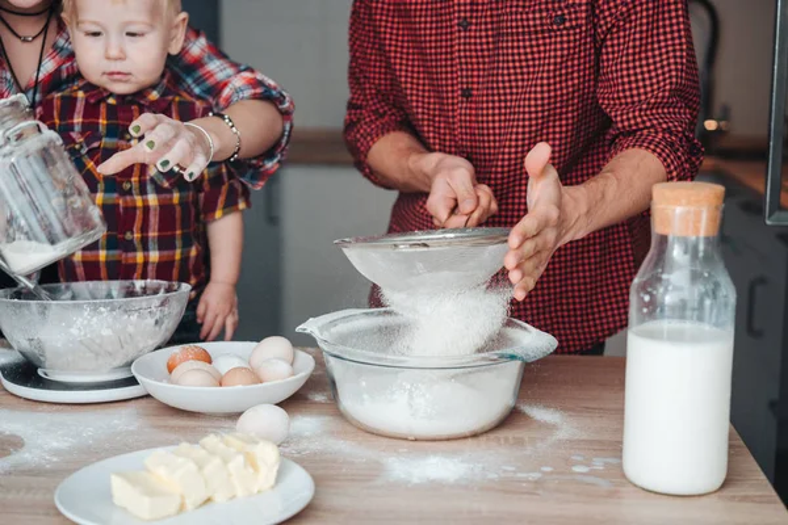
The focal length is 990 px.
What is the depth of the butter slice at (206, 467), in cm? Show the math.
Edge pixels: (187, 443), (231, 498)
True size ~ 6.8 cm
Size in pixels = sqrt((231 - 187)**2 + (498 - 443)**2) = 70 px
Distance = focal length * true size / size in pixels = 990 * 6.8 / 70 = 96.2 cm
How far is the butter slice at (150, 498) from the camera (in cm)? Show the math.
Edge pixels: (111, 474), (177, 513)
True size ~ 7.1 cm
Size in pixels = sqrt((177 - 111)**2 + (513 - 474)**2) = 77 px
Distance = focal length * true size / size in pixels = 990 * 7.1 / 77 = 91.3 cm
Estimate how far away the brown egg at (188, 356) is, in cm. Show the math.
Edge pixels: (166, 364), (209, 354)
True size ~ 6.0 cm
Size in pixels = sqrt((209 - 166)**2 + (364 - 354)**2) = 44 px
Distance = focal length * true size / size in pixels = 990 * 6.0 / 44 = 135.0 cm
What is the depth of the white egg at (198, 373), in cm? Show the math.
Edge pixels: (170, 374), (220, 378)
True size ~ 6.5 cm
Size in pixels = sqrt((220 - 170)**2 + (378 - 374)**2) = 50 px
Distance = focal length * true size / size in pixels = 990 * 6.5 / 50 = 128.7 cm
